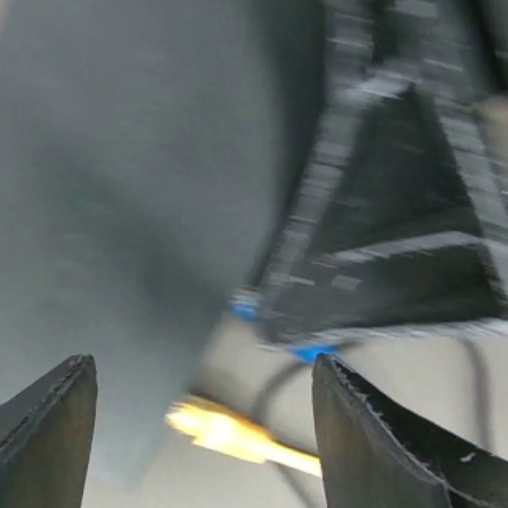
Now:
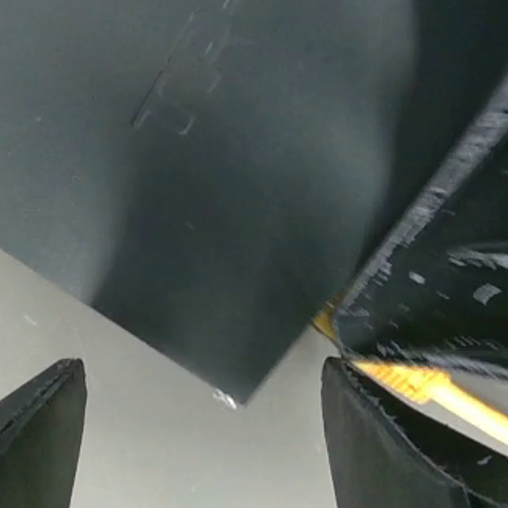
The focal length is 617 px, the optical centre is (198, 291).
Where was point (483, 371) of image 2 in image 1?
moved
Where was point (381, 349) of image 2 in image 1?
moved
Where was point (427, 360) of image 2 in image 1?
moved
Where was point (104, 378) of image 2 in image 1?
hidden
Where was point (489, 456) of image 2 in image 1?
on the gripper
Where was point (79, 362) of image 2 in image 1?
on the gripper
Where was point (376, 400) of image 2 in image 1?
on the gripper
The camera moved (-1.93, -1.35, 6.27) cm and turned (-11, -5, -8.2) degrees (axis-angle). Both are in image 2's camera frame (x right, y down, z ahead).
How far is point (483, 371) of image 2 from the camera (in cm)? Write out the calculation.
In image 1: it moved, so can't triangulate
Depth: about 11.5 cm
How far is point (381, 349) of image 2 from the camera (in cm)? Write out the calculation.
In image 1: it moved, so can't triangulate
Depth: about 13.1 cm
